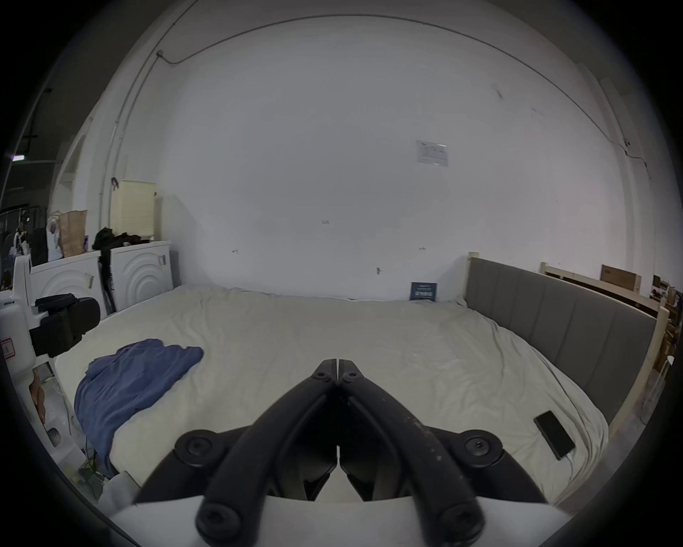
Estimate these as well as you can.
Tell me how far it is between the surface at (409, 173) and the surface at (333, 233).
0.615 meters
Which sits further from the lens, the surface at (374, 170) or the surface at (319, 383)?
The surface at (374, 170).
Distance of the surface at (360, 300) relative to the surface at (319, 383)?
Estimated: 1.125 meters.
What distance separates the surface at (333, 233) from the camera?
About 1.217 meters.
How far does the surface at (437, 285) lie from the point of view of this shot?
It's roughly 1.227 meters from the lens.
